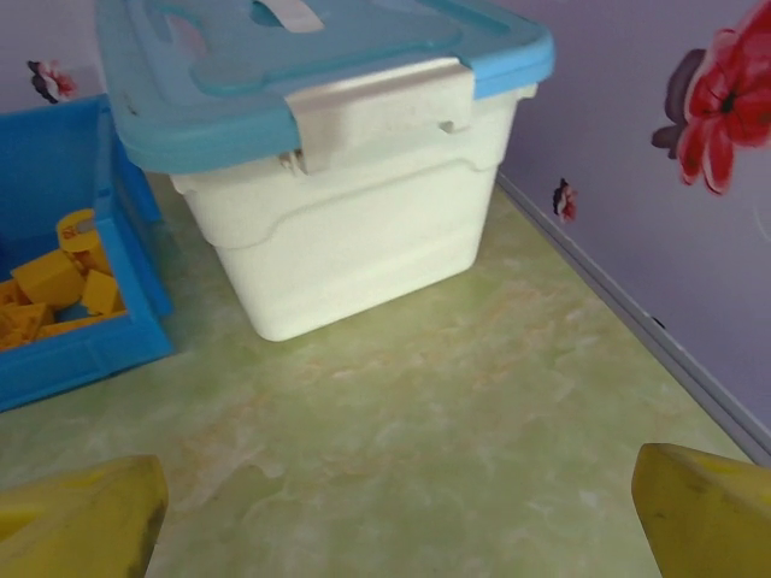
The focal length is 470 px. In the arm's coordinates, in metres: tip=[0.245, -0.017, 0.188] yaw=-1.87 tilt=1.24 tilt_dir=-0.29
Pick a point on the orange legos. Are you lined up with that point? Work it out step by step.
Orange legos: pixel (54, 295)
Going straight down, the gripper lands: below the picture
Error right in the picture ~ -0.272 m
Error up in the picture ~ 0.221 m
Picture right, in the arm's axes = (cos(yaw), sin(yaw)) = (cos(-1.87), sin(-1.87)) = (-0.295, -0.956)
Picture up, in the arm's axes = (-sin(yaw), cos(yaw)) = (0.956, -0.295)
Move = error right * picture right + error up * picture up = -0.272 * (-0.295, -0.956) + 0.221 * (0.956, -0.295) = (0.292, 0.195) m
Goal = tip + move = (0.245, -0.017) + (0.292, 0.195) = (0.537, 0.178) m
Distance to move = sqrt(0.292**2 + 0.195**2) = 0.351 m
Lined up (within 0.02 m)? 0.351 >= 0.02, so no
